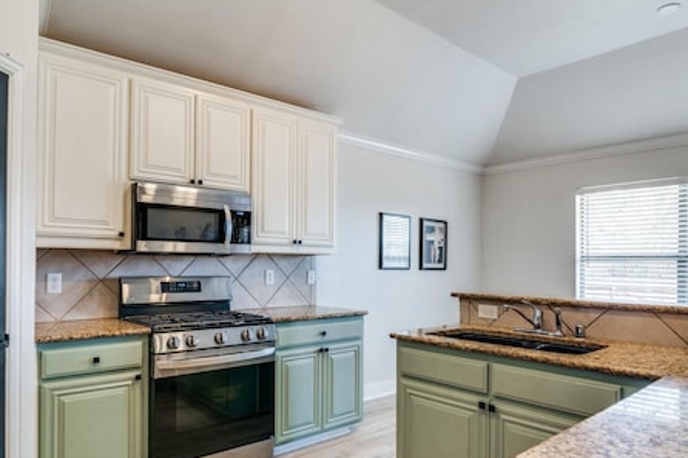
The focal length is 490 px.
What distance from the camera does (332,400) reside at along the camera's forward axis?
3319mm

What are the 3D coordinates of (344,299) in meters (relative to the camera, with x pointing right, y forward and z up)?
(0.01, 4.28, -0.63)

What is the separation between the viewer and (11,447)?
6.42 ft

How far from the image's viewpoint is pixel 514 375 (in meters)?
1.94

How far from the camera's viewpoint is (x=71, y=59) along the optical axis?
2593 mm

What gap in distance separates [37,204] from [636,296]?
4.94 meters

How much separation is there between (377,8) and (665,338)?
2565 mm

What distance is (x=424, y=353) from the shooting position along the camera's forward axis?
228 cm

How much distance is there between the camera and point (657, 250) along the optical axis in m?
4.63

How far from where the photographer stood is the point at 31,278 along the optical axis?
2127mm

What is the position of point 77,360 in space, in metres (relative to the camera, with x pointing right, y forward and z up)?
(-1.27, 2.27, -0.63)

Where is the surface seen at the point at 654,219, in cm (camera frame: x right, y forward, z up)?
(290, 467, 7)

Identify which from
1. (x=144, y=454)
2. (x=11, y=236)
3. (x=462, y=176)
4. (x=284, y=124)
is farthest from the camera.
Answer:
(x=462, y=176)

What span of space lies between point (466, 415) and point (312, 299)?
2.11 meters

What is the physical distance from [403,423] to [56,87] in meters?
2.43

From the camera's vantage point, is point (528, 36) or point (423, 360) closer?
point (423, 360)

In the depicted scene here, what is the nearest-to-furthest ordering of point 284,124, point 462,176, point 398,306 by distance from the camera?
point 284,124 → point 398,306 → point 462,176

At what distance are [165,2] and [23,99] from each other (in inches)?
42.4

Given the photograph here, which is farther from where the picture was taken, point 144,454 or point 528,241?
point 528,241

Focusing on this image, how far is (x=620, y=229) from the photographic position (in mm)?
4872

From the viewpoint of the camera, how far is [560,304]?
2401 mm

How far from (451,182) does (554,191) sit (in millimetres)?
1084

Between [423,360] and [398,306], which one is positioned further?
[398,306]
